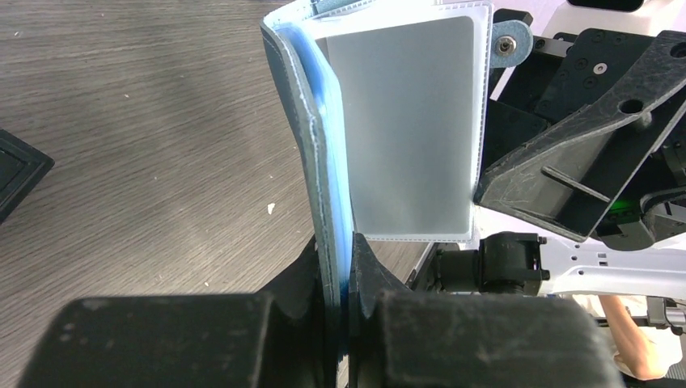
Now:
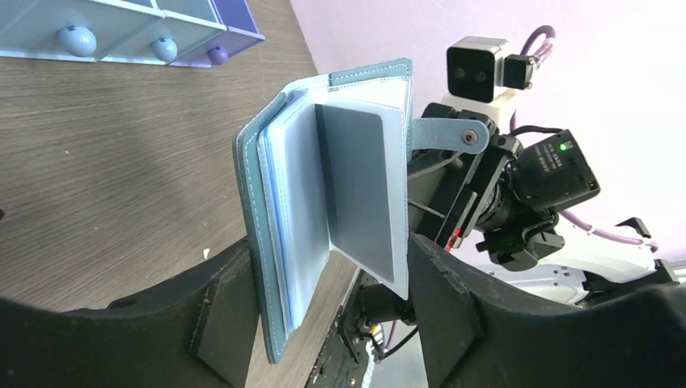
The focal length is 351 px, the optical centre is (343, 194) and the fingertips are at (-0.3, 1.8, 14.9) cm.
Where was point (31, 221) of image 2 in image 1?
[90, 168]
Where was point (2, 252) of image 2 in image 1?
[62, 200]
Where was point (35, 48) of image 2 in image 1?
out of view
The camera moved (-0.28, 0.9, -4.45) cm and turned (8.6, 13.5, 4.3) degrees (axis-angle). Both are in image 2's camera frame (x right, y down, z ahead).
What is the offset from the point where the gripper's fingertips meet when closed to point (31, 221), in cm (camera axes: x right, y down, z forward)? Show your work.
In image 1: (90, 168)
Lens distortion: small
Without the rotation = (90, 168) rotated by (-8.6, -13.5, -4.3) degrees = (-66, 249)
Parallax in x = -66 - 31 = -97 px
Pixels from centre = -66 - 343 = -409 px
Depth = (focal length * move right - pixels from centre * move ahead) / parallax = (351 * (-0.28) - (-409) * (-4.45)) / (-97) = (-98.28 - 1820.05) / (-97) = -1918.33 / (-97) = 19.8 cm
Right of the camera ~ -17.9 cm
Down from the camera ~ 1.5 cm
From the fingertips = (right, down, depth) - fingertips = (-17.9, 1.5, 19.8) - (-0.3, 1.8, 14.9) = (-17.6, -0.3, 4.9) cm
Between the fingers? no
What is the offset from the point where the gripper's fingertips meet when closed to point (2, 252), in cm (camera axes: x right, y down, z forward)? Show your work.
In image 1: (62, 200)
Lens distortion: small
Without the rotation = (62, 200) rotated by (-8.6, -13.5, -4.3) degrees = (-114, 294)
Parallax in x = -114 - 2 = -116 px
Pixels from centre = -114 - 343 = -457 px
Depth = (focal length * move right - pixels from centre * move ahead) / parallax = (351 * (-0.28) - (-457) * (-4.45)) / (-116) = (-98.28 - 2033.65) / (-116) = -2131.93 / (-116) = 18.4 cm
Right of the camera ~ -18.1 cm
Down from the camera ~ 3.1 cm
From the fingertips = (right, down, depth) - fingertips = (-18.1, 3.1, 18.4) - (-0.3, 1.8, 14.9) = (-17.8, 1.3, 3.5) cm
Between the fingers? no
